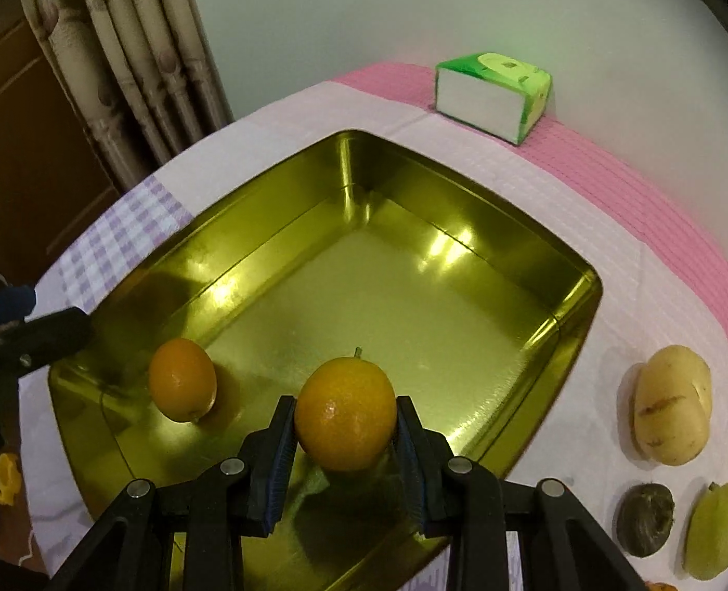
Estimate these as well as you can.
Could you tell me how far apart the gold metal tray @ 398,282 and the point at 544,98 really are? The vector from the gold metal tray @ 398,282 to the point at 544,98 has a length of 28.8 cm.
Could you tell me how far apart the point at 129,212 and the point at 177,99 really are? The vector from the point at 129,212 to the point at 177,99 has a length of 71.1 cm.
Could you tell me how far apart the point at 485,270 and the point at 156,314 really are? The vector from the point at 485,270 to the point at 156,314 has a length of 17.9 cm.
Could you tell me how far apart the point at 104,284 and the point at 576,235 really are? The vector from the point at 104,284 to the point at 576,235 has a length of 35.4 cm.
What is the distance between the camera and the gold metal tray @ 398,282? Measured from the camera, the gold metal tray @ 398,282 is 17.0 cm away.
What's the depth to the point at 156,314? The depth of the point at 156,314 is 14.3 cm.
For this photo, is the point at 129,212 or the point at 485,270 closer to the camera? Of the point at 129,212 and the point at 485,270, the lower depth value goes to the point at 485,270.
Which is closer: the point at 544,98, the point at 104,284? Between the point at 104,284 and the point at 544,98, the nearer to the camera turns out to be the point at 104,284.
